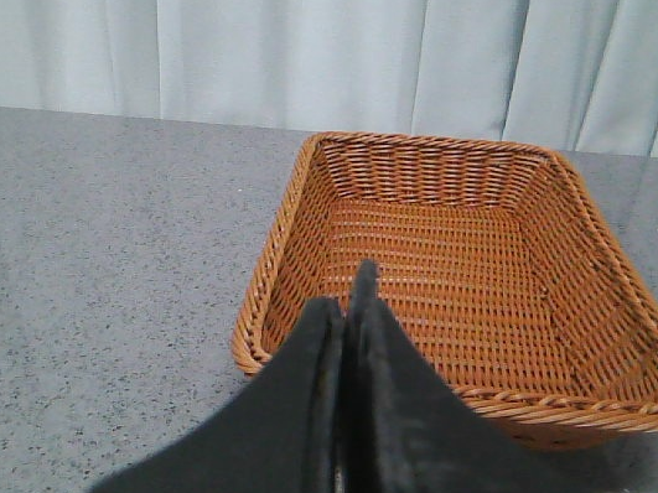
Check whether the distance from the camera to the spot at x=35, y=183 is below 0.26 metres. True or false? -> false
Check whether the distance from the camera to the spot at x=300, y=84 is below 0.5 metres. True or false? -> false
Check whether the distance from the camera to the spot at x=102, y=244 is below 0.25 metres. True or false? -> false
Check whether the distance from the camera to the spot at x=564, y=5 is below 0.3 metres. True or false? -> false
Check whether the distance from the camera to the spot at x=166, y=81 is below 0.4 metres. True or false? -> false
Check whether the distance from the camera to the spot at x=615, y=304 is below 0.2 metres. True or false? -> false
